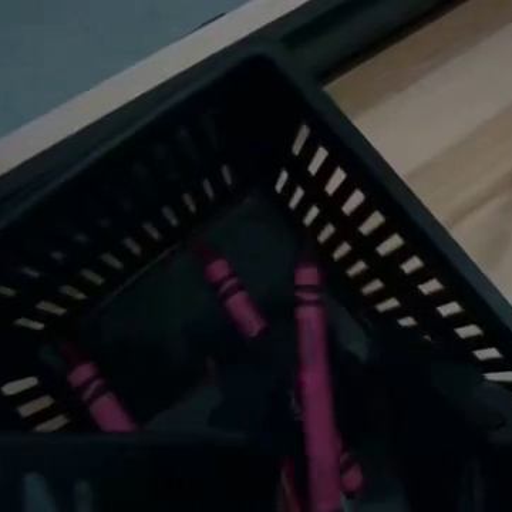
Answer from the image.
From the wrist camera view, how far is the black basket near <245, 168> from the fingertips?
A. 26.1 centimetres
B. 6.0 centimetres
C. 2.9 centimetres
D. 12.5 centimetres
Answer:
B. 6.0 centimetres
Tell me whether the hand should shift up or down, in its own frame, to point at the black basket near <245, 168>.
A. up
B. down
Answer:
A. up
